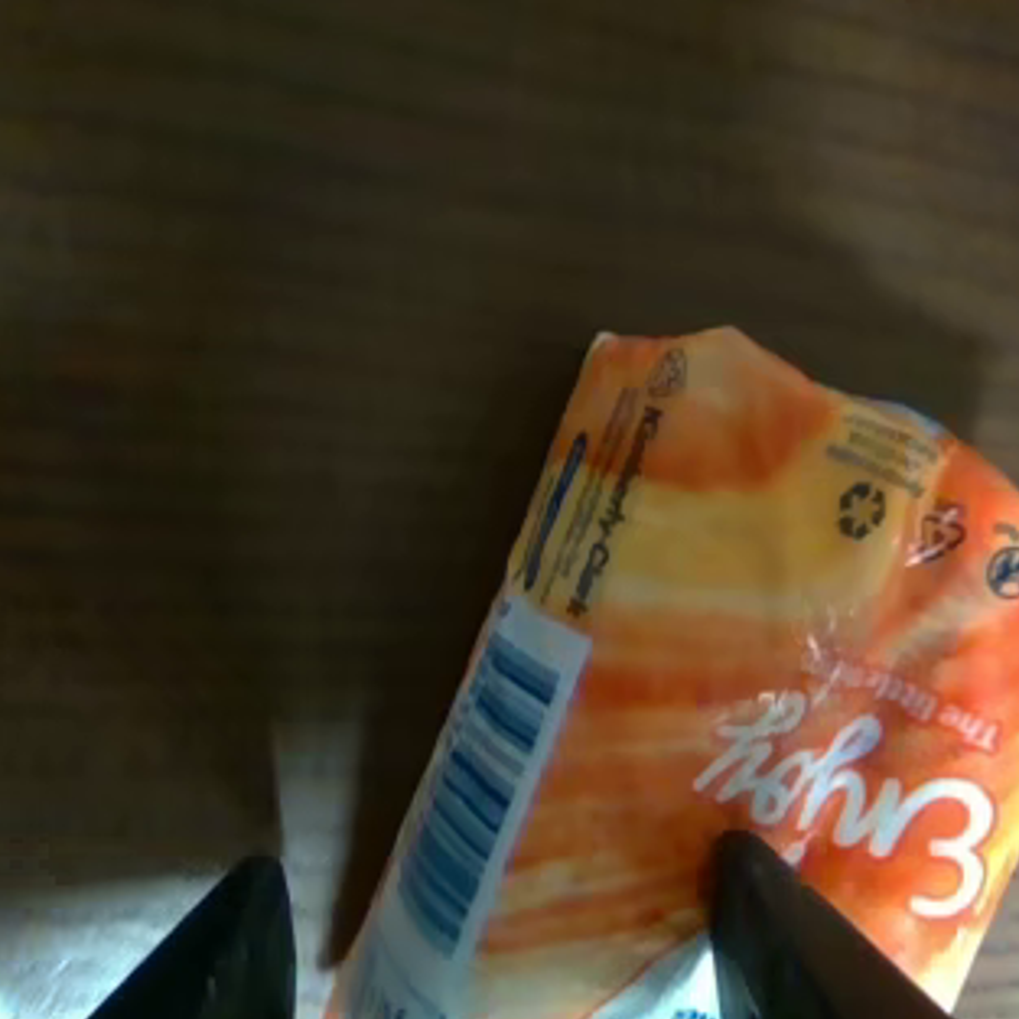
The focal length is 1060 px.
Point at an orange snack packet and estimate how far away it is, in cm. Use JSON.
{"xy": [802, 636], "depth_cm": 8.7}
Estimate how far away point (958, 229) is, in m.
0.115
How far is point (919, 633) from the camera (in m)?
0.090
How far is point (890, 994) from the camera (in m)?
0.066
